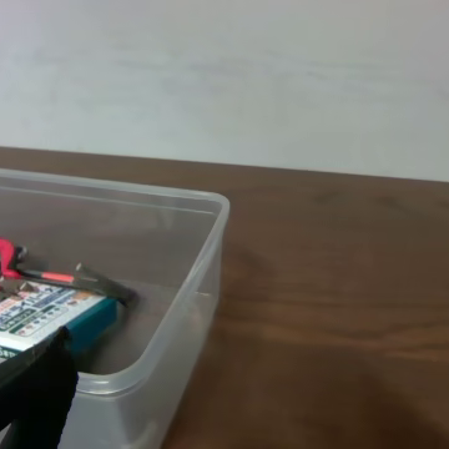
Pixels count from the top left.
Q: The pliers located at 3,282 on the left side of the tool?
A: yes
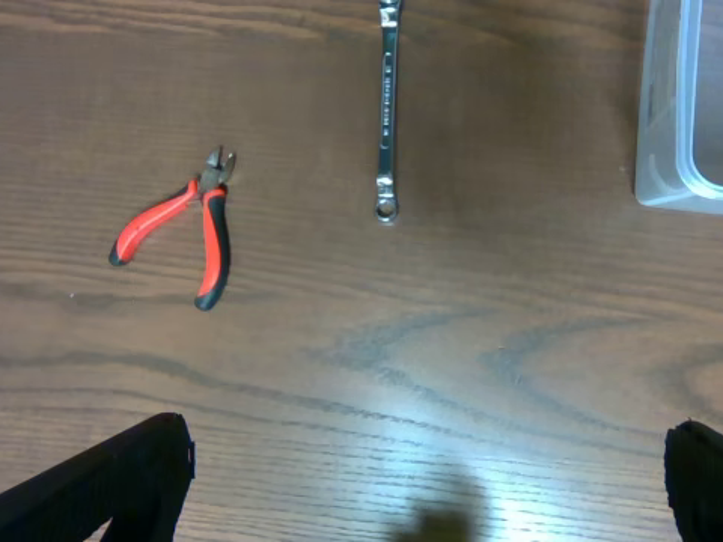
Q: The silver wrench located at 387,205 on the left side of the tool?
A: yes
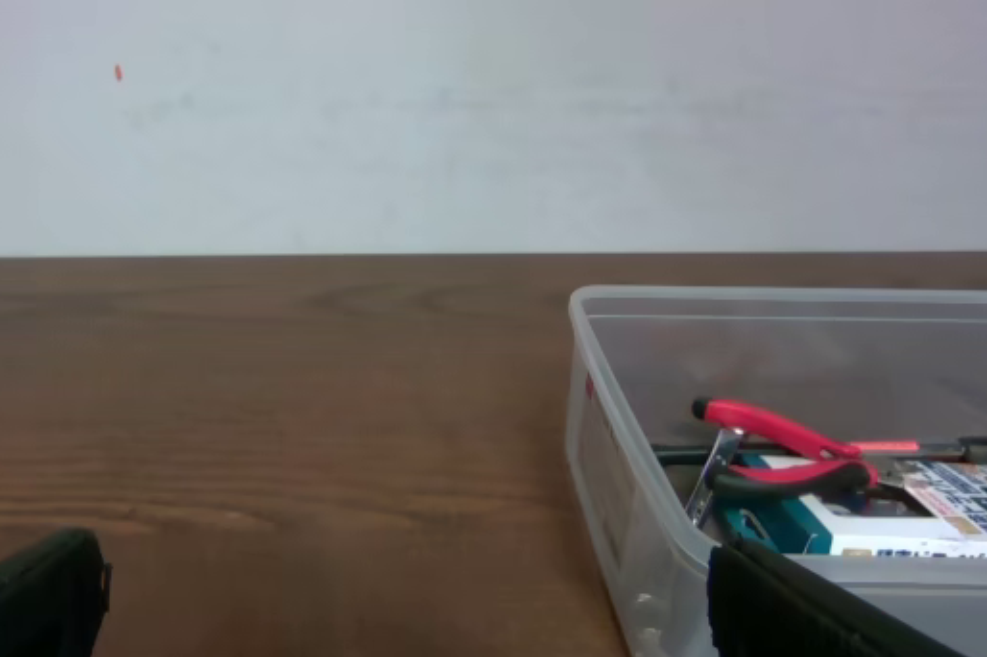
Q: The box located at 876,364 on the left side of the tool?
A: no
